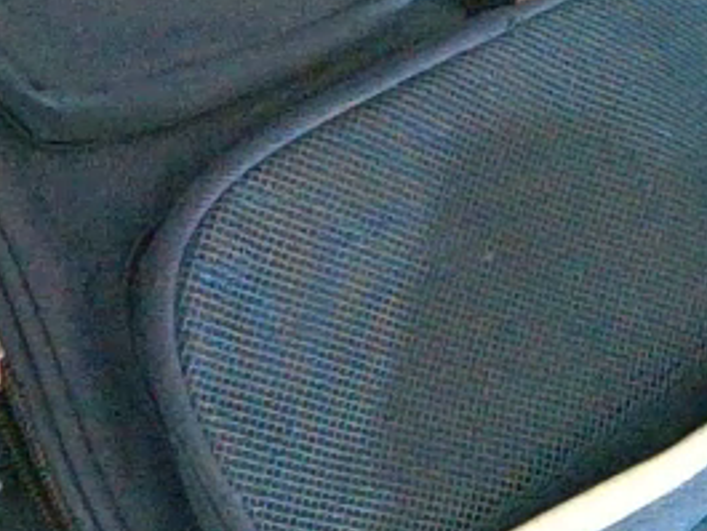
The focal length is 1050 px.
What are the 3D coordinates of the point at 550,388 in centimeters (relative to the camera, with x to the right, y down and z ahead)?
(4.3, 2.7, 24.1)

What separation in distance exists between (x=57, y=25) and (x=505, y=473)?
132 mm

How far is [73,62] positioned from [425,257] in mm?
85

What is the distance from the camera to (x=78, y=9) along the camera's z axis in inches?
8.07

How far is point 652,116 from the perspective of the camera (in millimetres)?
270

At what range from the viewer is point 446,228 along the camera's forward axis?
23.4cm

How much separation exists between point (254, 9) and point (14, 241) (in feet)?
0.239

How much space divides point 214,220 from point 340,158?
0.033 meters

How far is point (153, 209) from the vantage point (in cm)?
21.3

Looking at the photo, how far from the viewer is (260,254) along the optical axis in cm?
20.9

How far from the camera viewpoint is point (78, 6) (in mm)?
205

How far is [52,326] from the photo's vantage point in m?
0.196

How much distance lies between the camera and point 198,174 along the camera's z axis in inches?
8.28

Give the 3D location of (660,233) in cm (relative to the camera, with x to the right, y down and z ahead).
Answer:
(7.3, -0.8, 26.6)

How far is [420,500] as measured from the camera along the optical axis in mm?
218

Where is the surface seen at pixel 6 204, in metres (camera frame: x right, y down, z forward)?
(-0.067, -0.012, 0.195)

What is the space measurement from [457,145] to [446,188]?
0.035ft

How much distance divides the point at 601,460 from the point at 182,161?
11.5 cm
